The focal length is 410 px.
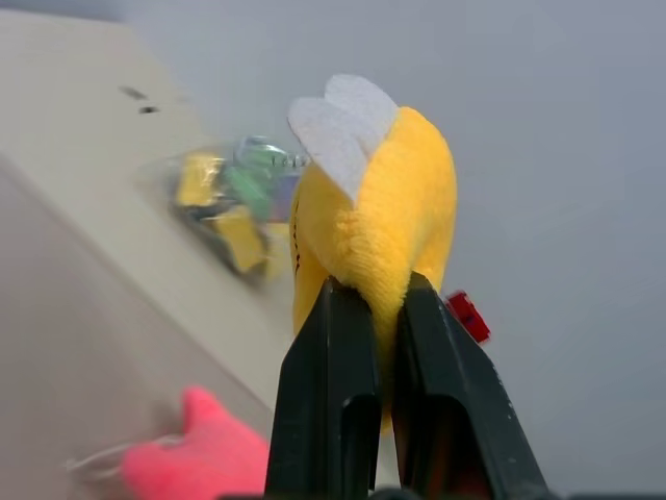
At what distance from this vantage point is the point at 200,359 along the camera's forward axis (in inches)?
12.50

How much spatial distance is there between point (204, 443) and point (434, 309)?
0.182m

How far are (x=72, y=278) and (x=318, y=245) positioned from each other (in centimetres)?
23.6

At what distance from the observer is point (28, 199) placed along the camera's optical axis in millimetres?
265

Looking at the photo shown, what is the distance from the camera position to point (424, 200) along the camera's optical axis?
0.096 metres

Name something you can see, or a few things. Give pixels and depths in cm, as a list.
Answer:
- toy (380, 225): 7.6 cm

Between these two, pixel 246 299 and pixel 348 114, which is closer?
pixel 348 114

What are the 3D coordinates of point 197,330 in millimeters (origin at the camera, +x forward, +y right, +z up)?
(335, -110, -65)

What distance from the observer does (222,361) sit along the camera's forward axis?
33.9 centimetres

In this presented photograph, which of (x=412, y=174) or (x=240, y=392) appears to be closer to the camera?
(x=412, y=174)

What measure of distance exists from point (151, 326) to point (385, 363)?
0.262 m

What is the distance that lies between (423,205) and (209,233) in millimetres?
348

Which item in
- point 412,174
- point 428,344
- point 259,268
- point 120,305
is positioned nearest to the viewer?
point 428,344

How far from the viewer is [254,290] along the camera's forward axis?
465 mm

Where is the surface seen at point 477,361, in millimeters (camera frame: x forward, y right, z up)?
(65, 23, -18)

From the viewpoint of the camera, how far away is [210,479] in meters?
0.192

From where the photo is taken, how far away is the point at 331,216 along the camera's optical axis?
8.1 cm

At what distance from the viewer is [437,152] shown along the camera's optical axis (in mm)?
115
